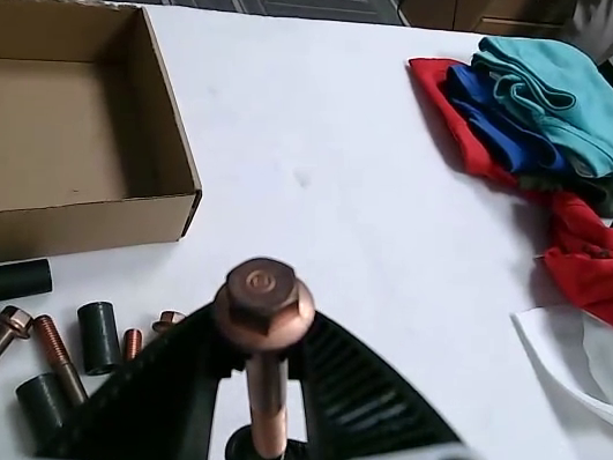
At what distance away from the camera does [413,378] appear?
0.343 meters

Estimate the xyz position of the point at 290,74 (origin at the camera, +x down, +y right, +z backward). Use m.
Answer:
(-0.139, -0.015, -0.465)

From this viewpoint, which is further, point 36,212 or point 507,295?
point 507,295

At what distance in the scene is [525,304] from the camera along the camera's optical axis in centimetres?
41.8

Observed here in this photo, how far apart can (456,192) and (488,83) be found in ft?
0.409

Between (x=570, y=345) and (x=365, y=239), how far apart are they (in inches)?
6.95

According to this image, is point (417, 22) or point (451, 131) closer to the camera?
point (451, 131)

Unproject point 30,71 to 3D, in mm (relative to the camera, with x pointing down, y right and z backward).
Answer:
(-112, -194, -360)

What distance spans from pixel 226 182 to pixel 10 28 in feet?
0.582

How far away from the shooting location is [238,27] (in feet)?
1.555

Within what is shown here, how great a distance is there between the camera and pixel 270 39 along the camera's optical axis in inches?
18.94

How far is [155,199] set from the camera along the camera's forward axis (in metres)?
0.287

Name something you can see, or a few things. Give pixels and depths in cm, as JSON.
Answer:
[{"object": "table", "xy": [354, 200], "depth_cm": 41.1}, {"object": "open-topped cardboard box", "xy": [44, 217], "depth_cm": 26.5}]

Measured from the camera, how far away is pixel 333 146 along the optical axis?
0.435 metres

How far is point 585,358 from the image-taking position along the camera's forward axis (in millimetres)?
405

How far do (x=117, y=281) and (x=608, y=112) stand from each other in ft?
1.591

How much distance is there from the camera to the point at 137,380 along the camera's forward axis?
98 mm

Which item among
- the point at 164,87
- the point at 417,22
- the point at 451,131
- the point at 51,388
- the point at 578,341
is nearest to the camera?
the point at 51,388
